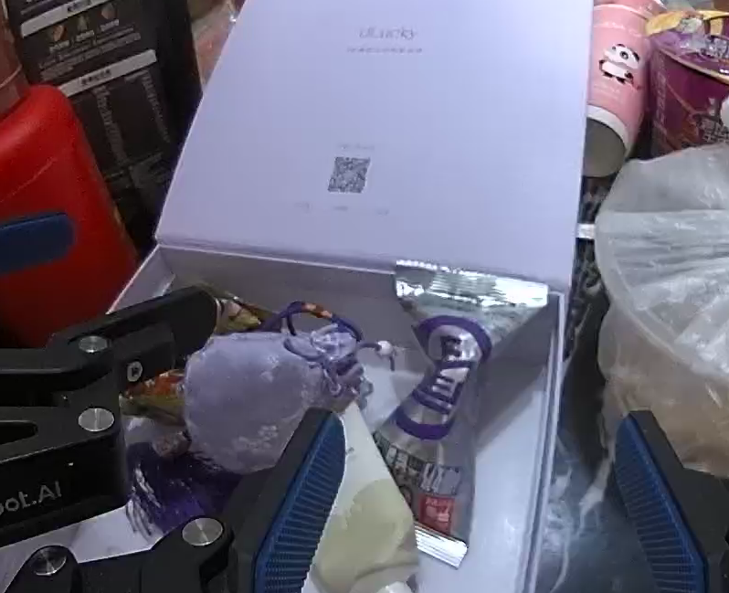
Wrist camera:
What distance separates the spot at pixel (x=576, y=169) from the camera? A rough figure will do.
about 241 millimetres
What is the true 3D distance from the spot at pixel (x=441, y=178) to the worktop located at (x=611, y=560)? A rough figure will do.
about 189 millimetres
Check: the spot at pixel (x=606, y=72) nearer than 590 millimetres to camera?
yes
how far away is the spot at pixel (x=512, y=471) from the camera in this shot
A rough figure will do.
about 237 millimetres
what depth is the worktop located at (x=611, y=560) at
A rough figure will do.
about 202 millimetres
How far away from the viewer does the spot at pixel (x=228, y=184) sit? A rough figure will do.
about 296 millimetres
